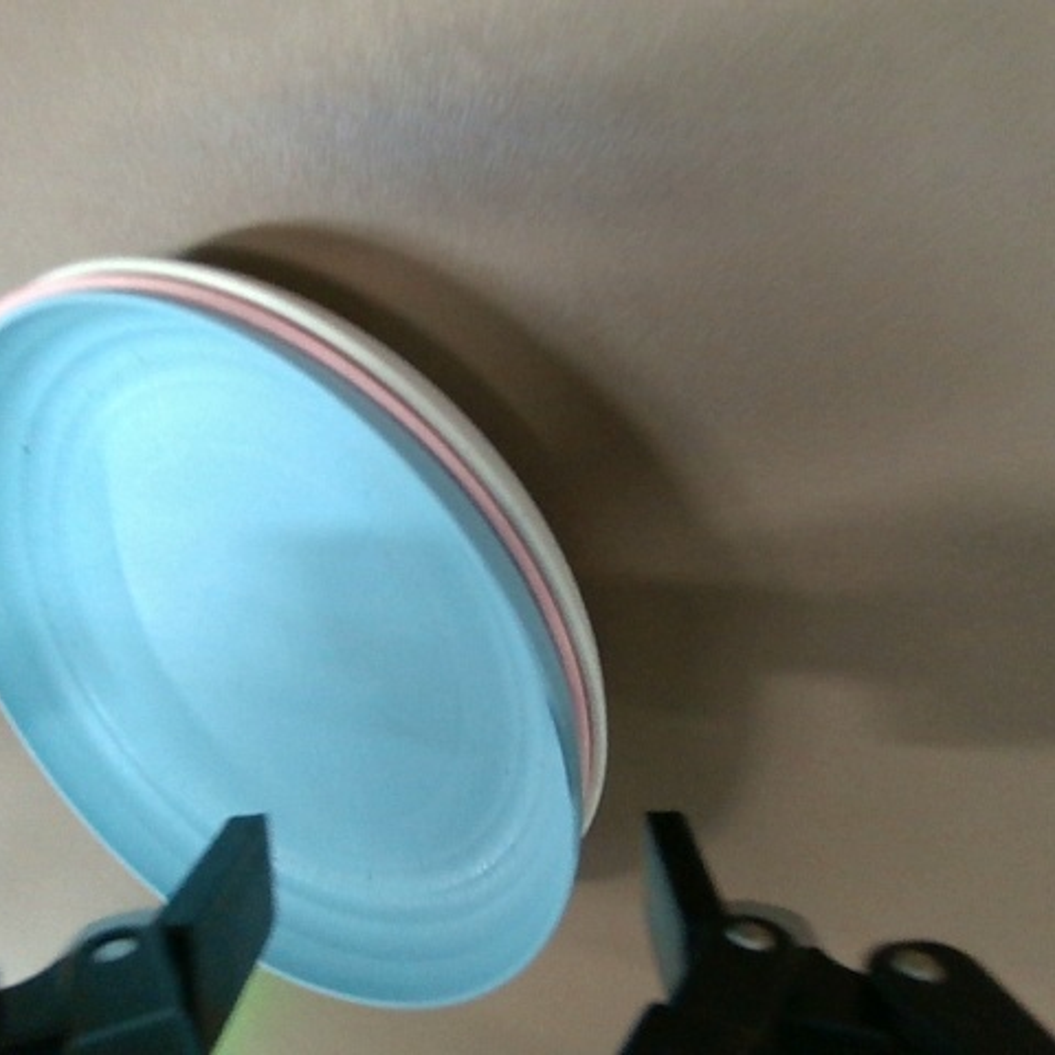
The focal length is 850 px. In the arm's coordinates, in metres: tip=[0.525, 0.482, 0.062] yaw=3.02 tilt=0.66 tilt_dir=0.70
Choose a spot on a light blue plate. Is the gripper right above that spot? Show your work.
Light blue plate: pixel (234, 603)
Where the gripper would land: (548, 705)
Gap right in the image ≈ -0.098 m
Gap up in the image ≈ -0.006 m, ignoring height (the point only appears above the landing spot because of the viewpoint)
Image right, in the arm's axes = (cos(yaw), sin(yaw)) = (cos(3.02), sin(3.02)) = (-0.993, 0.121)
Image up, in the arm's axes = (-sin(yaw), cos(yaw)) = (-0.121, -0.993)
Move = gap right × image right + gap up × image up = -0.098 × (-0.993, 0.121) + (-0.006) × (-0.121, -0.993) = (0.098, -0.006) m
Target = tip + move = (0.525, 0.482) + (0.098, -0.006) = (0.623, 0.476) m
Distance to move = √(0.098² + (-0.006)²) = 0.098 m
Lined up (within 0.02 m)? 0.098 ≥ 0.02, so no
